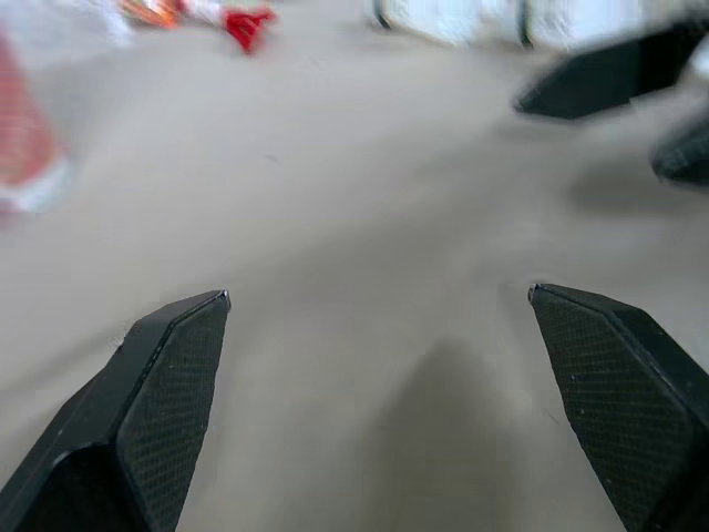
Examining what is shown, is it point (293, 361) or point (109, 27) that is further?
point (109, 27)

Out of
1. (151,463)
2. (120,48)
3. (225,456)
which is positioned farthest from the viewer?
(120,48)

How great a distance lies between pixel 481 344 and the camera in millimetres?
112

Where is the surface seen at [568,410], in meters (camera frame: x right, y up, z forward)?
(0.042, -0.029, 0.086)

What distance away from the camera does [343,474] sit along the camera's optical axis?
0.089 m

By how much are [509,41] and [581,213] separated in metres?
0.182

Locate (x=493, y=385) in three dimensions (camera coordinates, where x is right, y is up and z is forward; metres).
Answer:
(0.033, -0.029, 0.103)

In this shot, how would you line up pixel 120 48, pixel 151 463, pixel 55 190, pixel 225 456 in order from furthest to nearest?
pixel 120 48, pixel 55 190, pixel 225 456, pixel 151 463

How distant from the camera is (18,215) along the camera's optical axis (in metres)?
0.159

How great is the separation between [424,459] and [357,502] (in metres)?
0.017

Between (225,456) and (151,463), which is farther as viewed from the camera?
(225,456)

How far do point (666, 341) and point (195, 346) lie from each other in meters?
0.079

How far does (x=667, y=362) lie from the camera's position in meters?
0.063

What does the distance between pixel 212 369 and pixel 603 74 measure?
0.175 metres

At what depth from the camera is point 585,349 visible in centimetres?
8.0

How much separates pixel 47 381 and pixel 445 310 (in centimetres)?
10.3

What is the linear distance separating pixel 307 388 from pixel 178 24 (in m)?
0.347

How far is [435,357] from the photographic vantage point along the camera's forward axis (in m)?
0.110

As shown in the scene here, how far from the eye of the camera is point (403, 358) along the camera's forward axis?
11.0 centimetres

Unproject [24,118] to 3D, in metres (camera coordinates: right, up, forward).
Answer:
(-0.129, 0.057, 0.168)

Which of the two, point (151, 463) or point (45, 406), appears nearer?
point (151, 463)

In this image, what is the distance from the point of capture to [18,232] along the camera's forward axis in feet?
0.498

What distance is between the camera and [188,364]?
0.077m
